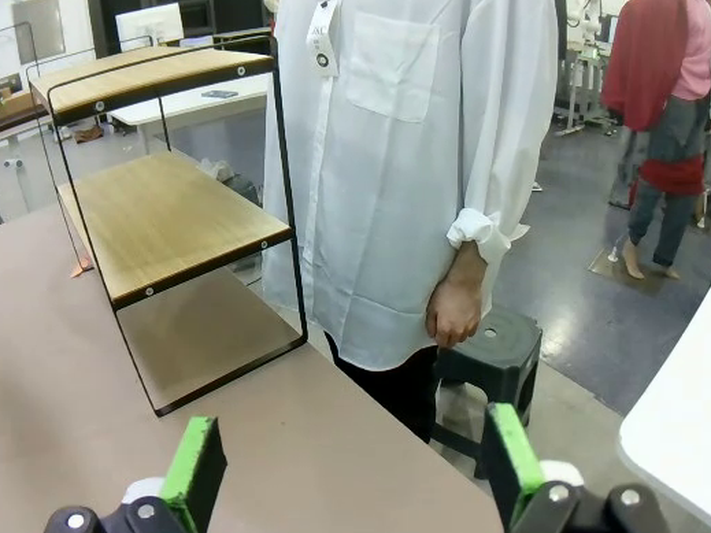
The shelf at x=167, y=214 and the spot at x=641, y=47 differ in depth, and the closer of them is the shelf at x=167, y=214.
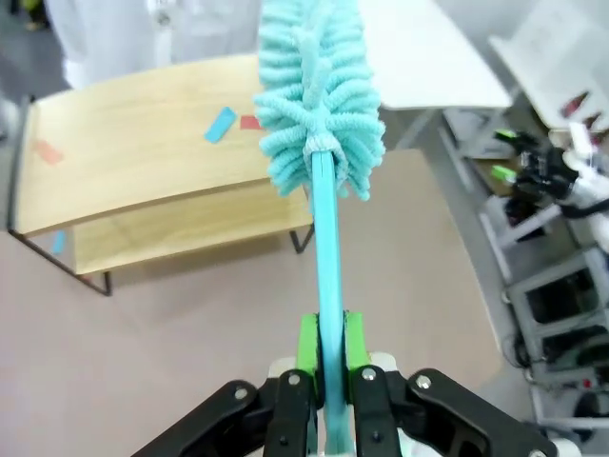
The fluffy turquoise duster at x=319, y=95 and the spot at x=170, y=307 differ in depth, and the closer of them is the fluffy turquoise duster at x=319, y=95.
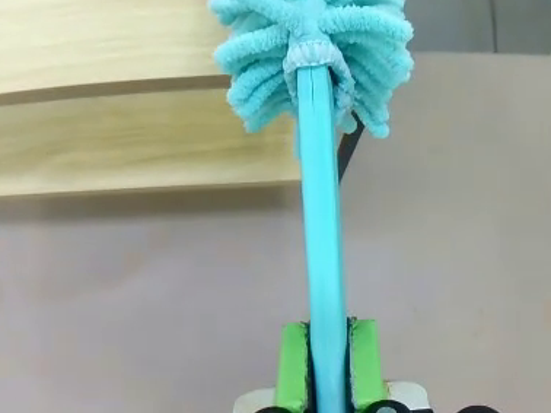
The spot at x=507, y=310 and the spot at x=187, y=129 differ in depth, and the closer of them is the spot at x=187, y=129.
